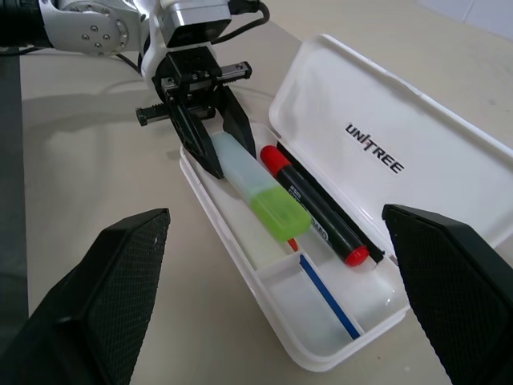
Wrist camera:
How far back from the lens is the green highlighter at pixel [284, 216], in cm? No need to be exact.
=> 22 cm
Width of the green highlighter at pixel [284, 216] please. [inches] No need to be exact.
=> 1 in
